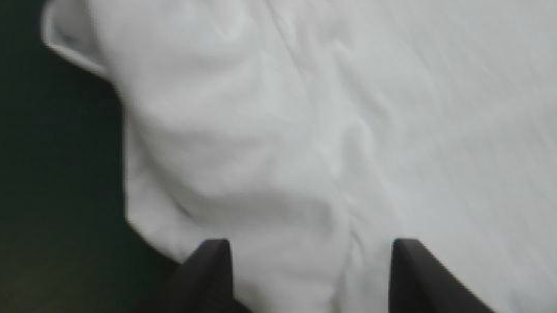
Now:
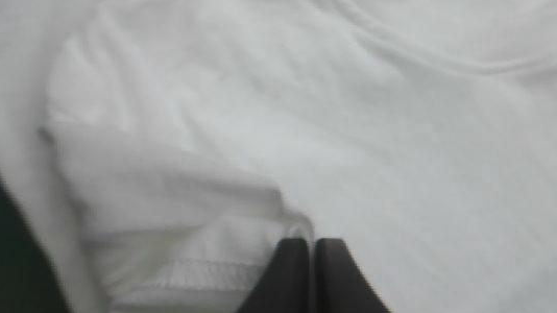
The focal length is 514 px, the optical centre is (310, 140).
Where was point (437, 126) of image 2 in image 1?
out of view
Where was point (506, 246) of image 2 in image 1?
[553, 64]
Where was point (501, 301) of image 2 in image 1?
[541, 108]
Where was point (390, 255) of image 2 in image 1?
[446, 49]
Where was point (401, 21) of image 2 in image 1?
out of view
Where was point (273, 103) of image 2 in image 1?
out of view
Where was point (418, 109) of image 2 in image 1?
out of view
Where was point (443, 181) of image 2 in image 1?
out of view
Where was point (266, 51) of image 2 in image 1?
out of view
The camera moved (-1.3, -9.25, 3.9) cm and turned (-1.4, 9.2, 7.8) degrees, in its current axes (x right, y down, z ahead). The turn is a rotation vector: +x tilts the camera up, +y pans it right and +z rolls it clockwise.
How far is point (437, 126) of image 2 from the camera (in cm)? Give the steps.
Same point in image 1: out of view, so can't triangulate
Depth ~ 20.2 cm
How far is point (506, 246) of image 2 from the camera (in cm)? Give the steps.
Same point in image 1: (553, 64)
Lens distortion: small
Without the rotation = (553, 64) rotated by (1.4, -9.2, -7.8) degrees = (447, 31)
Disparity in y = 31 - 246 = -215 px
Pixels from centre = 31 - 140 = -109 px
Depth = (focal length * move down - pixels from centre * move ahead) / disparity = (514 * (-9.25) - (-109) * 3.9) / (-215) = (-4754.5 - (-425.1)) / (-215) = -4329.4 / (-215) = 20.1 cm
